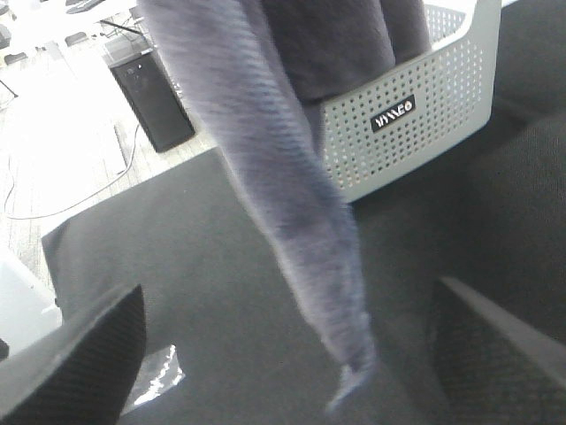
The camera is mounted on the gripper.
Judging by depth only, is the black case @ (x=150, y=92) nearer to the viewer than the spot at (x=380, y=89)?
1: Yes 2: No
2

What's the depth to the basket @ (x=416, y=97)?
1: 18.4 in 2: 10.3 in 3: 5.8 in 4: 32.7 in
1

whats closer to the camera the spot at (x=61, y=75) or the spot at (x=80, y=173)
1: the spot at (x=61, y=75) 2: the spot at (x=80, y=173)
2

